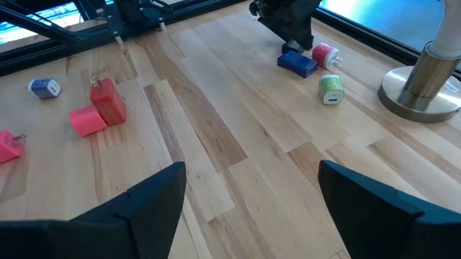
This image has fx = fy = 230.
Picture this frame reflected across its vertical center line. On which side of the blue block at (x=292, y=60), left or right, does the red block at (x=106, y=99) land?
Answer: right
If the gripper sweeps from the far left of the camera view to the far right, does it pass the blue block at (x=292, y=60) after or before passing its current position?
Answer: after
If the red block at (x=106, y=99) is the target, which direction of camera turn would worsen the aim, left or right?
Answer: right
